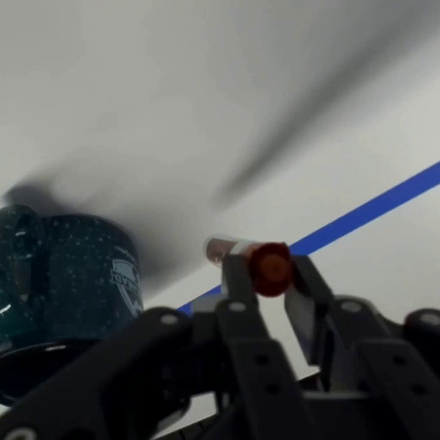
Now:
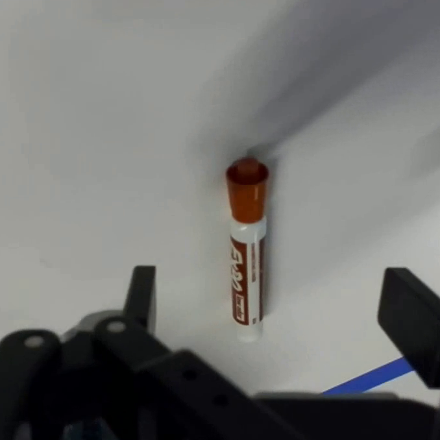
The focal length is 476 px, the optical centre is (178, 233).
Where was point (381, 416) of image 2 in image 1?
on the gripper
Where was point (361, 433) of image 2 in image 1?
on the gripper
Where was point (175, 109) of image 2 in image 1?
out of view
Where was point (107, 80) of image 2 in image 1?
out of view
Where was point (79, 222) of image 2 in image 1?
[11, 55]
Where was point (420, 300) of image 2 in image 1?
on the gripper
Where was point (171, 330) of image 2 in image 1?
[116, 190]
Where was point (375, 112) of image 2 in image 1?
out of view
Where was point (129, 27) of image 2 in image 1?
out of view
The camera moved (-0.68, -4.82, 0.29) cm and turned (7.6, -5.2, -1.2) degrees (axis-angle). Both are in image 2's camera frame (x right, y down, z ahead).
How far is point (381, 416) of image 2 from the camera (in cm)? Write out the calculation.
Match in image 1: it moves with the camera, so can't triangulate
Estimated depth ≈ 9.0 cm
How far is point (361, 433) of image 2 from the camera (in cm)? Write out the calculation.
Match in image 1: it moves with the camera, so can't triangulate
Estimated depth ≈ 8.6 cm
